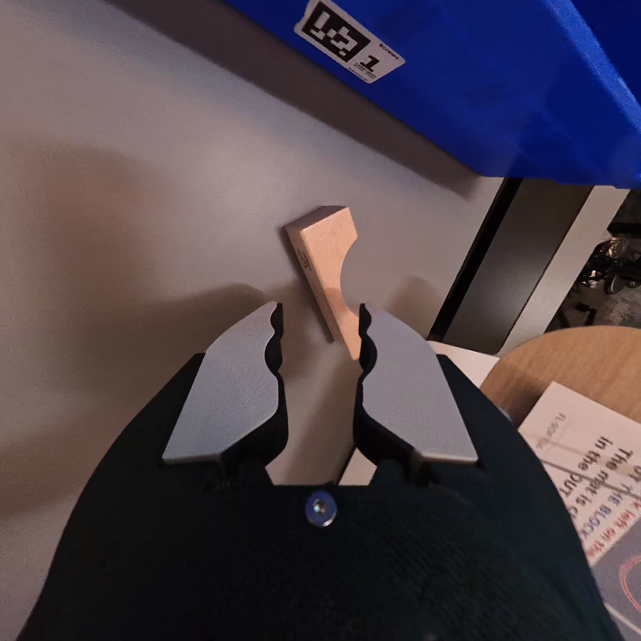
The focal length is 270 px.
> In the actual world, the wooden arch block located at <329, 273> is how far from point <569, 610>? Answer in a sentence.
Point <569, 610> lies at a distance from the wooden arch block located at <329, 273> of about 5.2 inches.
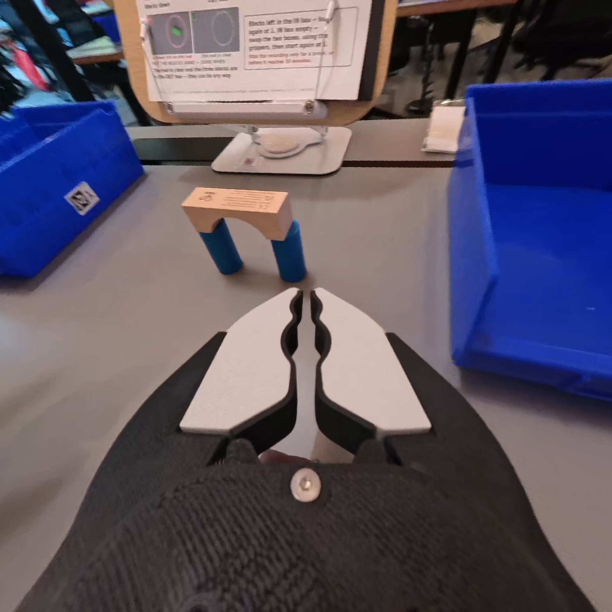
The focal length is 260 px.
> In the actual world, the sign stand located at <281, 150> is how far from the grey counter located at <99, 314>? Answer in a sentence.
The grey counter located at <99, 314> lies at a distance from the sign stand located at <281, 150> of about 14.3 inches.
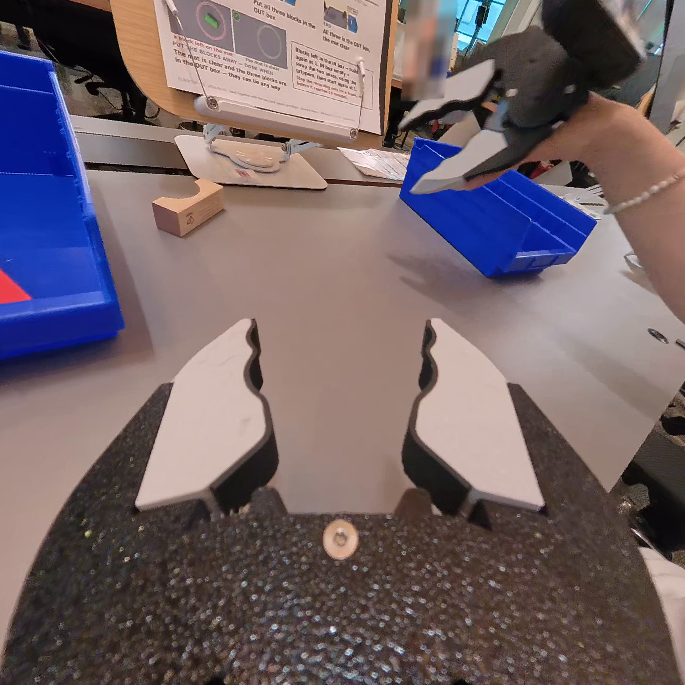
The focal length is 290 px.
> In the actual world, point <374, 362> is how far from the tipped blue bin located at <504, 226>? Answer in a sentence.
The tipped blue bin located at <504, 226> lies at a distance from point <374, 362> of about 12.2 inches.
